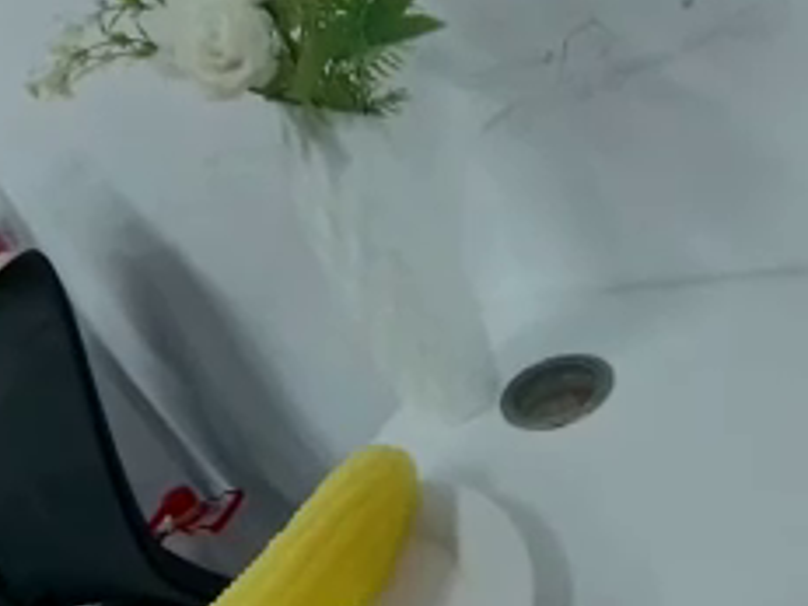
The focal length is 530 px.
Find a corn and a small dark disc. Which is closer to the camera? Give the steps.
Corn: at (299, 558), depth ≈ 21.1 cm
Small dark disc: at (550, 394), depth ≈ 31.2 cm
Depths: 21.1 < 31.2
Closer: corn
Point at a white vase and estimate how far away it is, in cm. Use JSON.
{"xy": [404, 295], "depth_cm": 27.7}
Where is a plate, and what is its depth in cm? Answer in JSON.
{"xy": [470, 572], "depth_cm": 23.2}
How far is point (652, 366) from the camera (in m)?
0.298
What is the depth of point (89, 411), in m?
0.609
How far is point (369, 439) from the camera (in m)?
0.695
